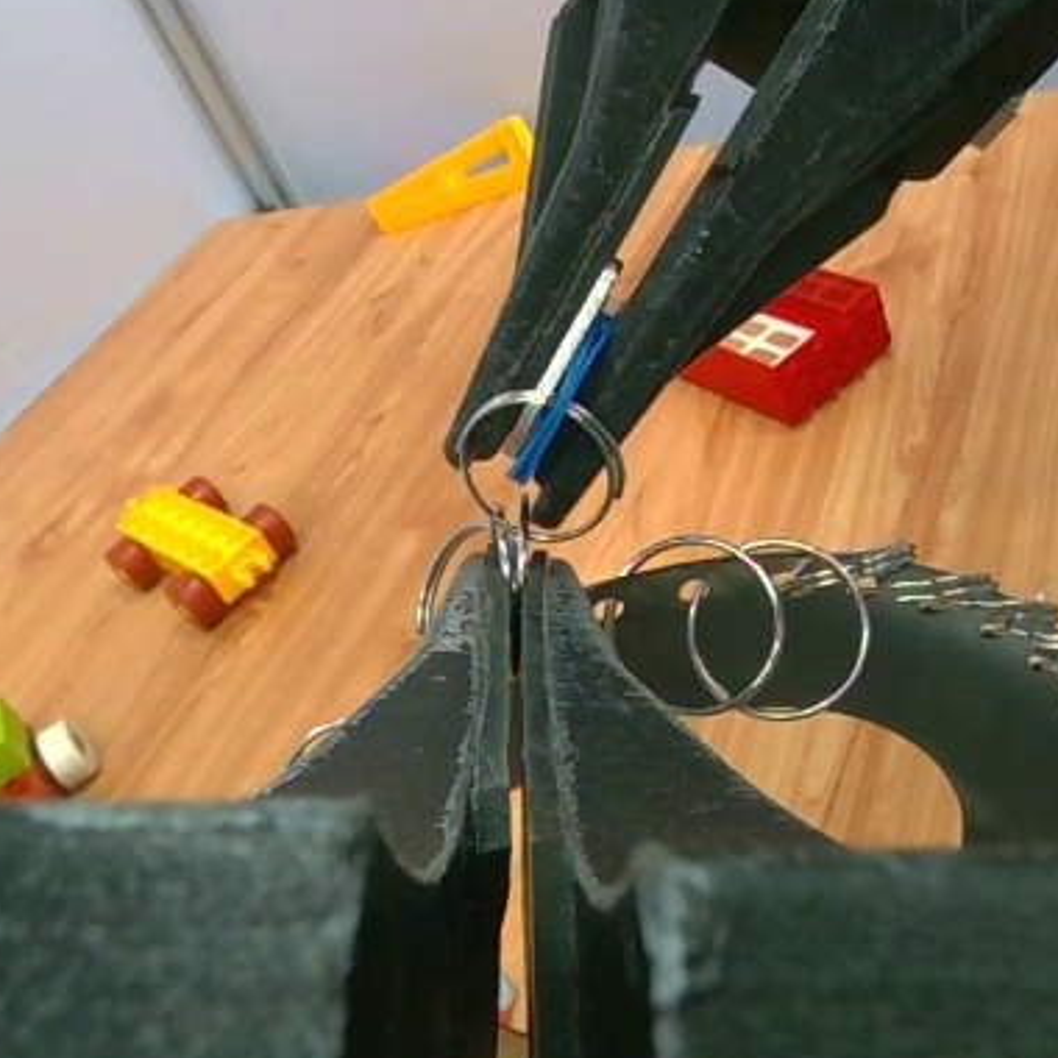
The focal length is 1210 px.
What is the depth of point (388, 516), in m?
0.576
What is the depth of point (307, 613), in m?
0.540
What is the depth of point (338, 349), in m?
0.731
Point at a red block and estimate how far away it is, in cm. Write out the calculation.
Location: (811, 341)
Endpoints: (736, 400), (875, 293)
Span in the image = √((875 − 736)² + (400 − 293)²) = 175 px
Actual span ≈ 7.4 cm
Depth = focal length × actual span / span in the image = 1210 × 7.4 / 175 = 51.2 cm
